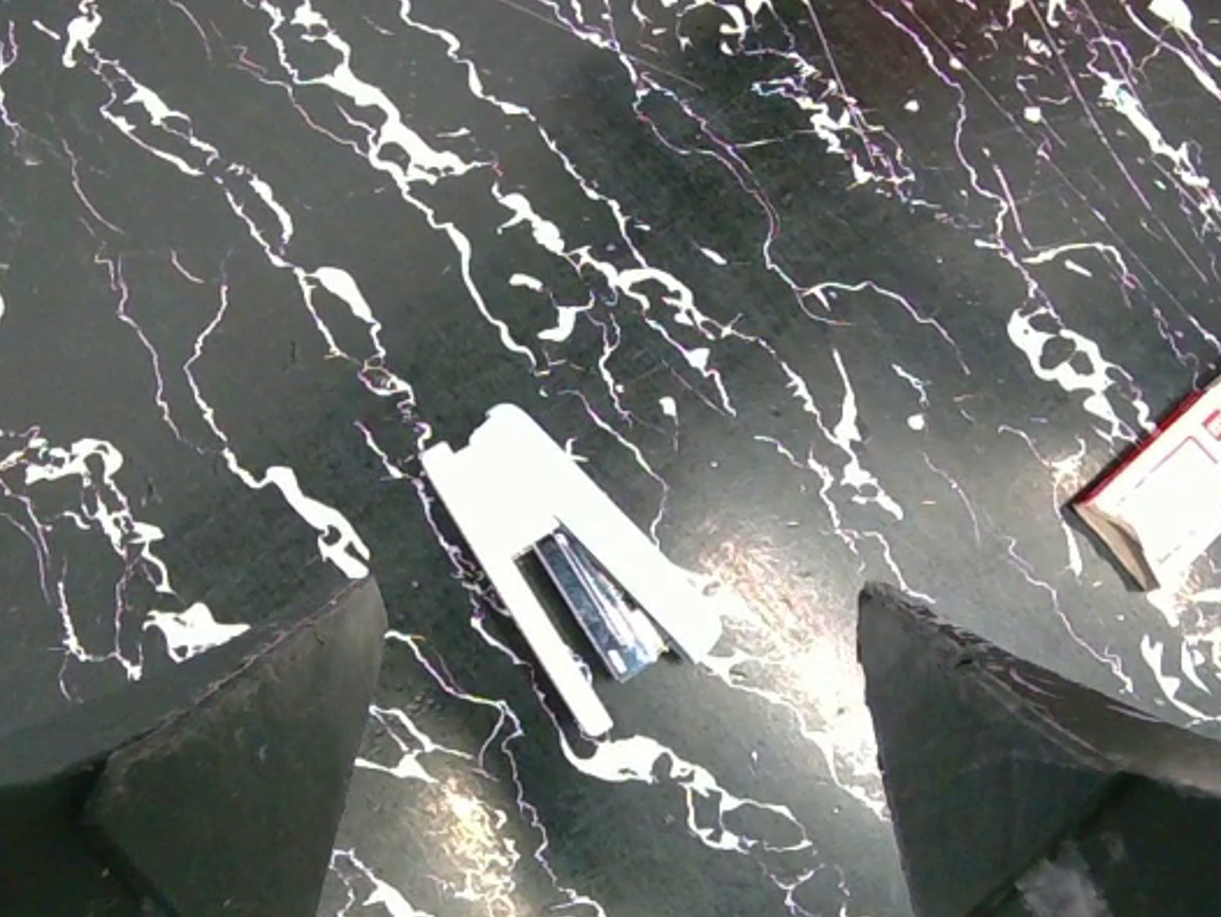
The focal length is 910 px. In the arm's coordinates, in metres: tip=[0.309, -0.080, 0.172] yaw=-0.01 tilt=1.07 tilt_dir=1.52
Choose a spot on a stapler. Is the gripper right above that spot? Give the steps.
Stapler: at (516, 495)
Where the gripper would land: (588, 637)
Error right in the image ≈ -0.024 m
Error up in the image ≈ 0.044 m
Image right, in the arm's axes = (cos(yaw), sin(yaw)) = (cos(-0.01), sin(-0.01)) = (1.000, -0.010)
Image up, in the arm's axes = (-sin(yaw), cos(yaw)) = (0.010, 1.000)
Move = error right × image right + error up × image up = -0.024 × (1.000, -0.010) + 0.044 × (0.010, 1.000) = (-0.024, 0.044) m
Goal = tip + move = (0.309, -0.080) + (-0.024, 0.044) = (0.285, -0.036) m
Length of the move = √((-0.024)² + 0.044²) = 0.050 m
Lined up (within 0.02 m)? 0.050 ≥ 0.02, so no
